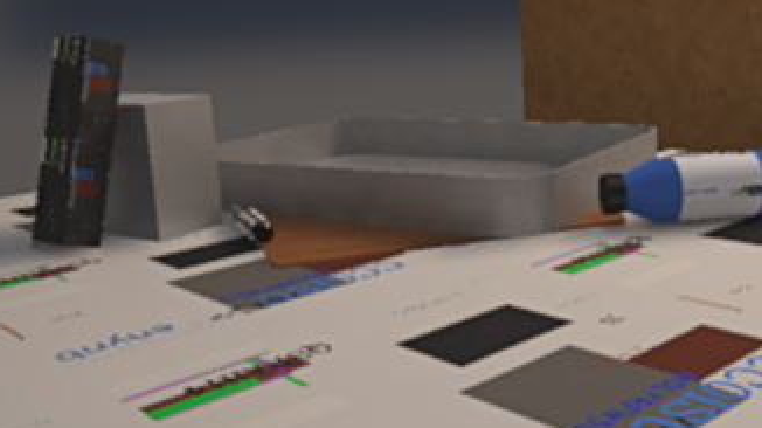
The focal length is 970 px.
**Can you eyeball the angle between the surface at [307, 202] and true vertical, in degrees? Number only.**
0

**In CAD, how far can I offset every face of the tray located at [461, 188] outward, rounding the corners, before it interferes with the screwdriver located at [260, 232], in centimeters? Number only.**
1.3

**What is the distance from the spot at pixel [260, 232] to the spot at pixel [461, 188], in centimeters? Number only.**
14.8

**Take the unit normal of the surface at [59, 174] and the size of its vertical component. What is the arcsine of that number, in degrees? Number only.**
16

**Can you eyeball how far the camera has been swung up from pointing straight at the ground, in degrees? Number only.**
78

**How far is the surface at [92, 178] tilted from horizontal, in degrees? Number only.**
90

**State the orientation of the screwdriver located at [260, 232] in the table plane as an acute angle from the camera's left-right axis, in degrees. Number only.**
69

